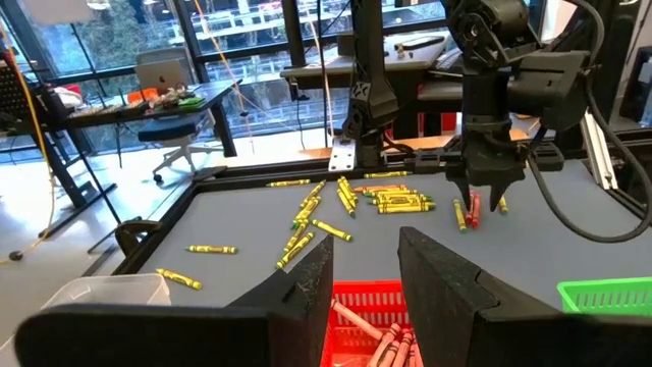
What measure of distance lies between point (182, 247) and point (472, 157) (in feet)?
1.479

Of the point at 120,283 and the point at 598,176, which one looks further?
the point at 598,176

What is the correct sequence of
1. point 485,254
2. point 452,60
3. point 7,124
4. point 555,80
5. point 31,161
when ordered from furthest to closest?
point 31,161, point 7,124, point 452,60, point 485,254, point 555,80

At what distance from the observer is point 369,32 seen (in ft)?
1.770

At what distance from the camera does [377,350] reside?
1.023 ft

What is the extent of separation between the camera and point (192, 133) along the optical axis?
2.801m

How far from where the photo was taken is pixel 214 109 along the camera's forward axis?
2239mm

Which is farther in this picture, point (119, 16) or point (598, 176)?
point (119, 16)

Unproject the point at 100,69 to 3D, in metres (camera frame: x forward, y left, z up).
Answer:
(3.195, 2.239, 1.144)

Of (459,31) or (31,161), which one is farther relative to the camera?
(31,161)

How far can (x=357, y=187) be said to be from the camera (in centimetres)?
62.2

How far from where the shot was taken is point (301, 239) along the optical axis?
0.508 metres

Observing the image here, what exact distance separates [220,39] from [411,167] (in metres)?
3.120

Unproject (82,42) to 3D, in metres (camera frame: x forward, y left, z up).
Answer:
(2.991, 2.265, 1.324)

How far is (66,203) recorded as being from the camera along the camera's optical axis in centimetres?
262.9

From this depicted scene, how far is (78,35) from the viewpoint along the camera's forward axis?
119.20 inches

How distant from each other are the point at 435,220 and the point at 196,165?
2.859 m

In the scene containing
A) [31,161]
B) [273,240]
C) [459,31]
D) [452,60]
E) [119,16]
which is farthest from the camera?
[31,161]

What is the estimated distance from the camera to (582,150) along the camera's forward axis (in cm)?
59.0

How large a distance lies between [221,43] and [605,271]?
344.7cm

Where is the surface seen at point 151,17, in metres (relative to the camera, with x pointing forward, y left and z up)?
(3.070, 1.671, 1.587)

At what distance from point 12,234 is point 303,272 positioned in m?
3.206

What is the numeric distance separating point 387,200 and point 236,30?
313.3 cm
